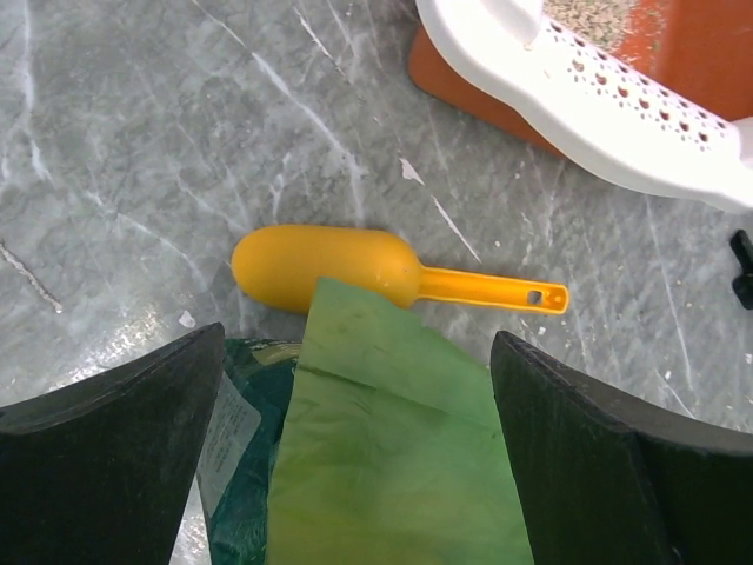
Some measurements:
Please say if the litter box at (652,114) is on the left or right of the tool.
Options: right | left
right
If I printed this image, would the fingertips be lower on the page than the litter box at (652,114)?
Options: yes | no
yes
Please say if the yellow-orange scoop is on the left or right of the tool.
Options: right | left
left
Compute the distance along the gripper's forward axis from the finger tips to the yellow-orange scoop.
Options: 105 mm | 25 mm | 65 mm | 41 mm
105 mm
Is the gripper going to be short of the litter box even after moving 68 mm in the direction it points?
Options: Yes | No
Yes
